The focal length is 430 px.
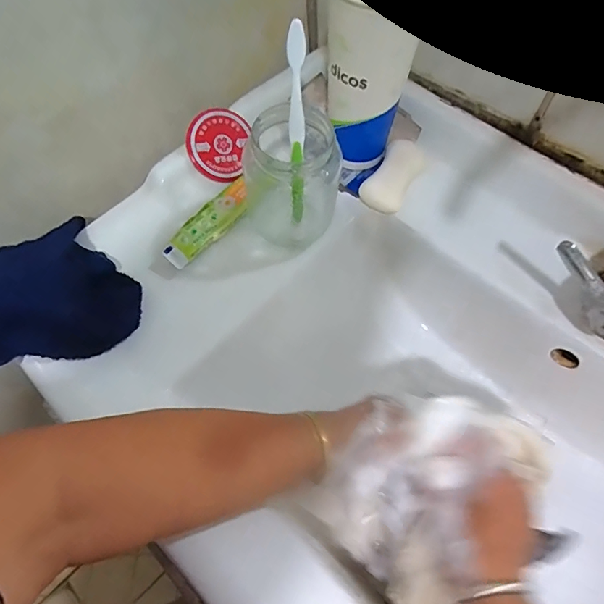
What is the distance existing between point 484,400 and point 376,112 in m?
0.332

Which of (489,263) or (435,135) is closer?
(489,263)

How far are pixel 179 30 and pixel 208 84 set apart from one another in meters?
0.061

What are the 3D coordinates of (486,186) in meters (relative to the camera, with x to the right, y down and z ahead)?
(0.183, -0.115, 0.430)

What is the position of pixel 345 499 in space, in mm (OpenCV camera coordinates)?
(33, 149, 327)

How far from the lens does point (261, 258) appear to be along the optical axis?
423mm

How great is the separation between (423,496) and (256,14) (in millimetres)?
488

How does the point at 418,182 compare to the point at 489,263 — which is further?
the point at 418,182

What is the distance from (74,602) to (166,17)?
1252 millimetres

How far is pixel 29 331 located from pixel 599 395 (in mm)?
516

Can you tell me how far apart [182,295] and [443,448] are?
257mm

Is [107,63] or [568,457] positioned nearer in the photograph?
[107,63]

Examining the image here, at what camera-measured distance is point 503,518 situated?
0.934ft

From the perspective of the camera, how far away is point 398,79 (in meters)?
0.380

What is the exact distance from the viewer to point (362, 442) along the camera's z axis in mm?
321

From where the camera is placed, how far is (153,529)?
0.233m

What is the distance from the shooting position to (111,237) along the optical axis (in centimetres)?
41.2

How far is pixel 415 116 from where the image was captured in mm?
469

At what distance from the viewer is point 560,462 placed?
447 millimetres

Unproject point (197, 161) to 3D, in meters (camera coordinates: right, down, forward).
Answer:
(-0.104, -0.140, 0.429)

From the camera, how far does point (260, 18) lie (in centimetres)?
46.5
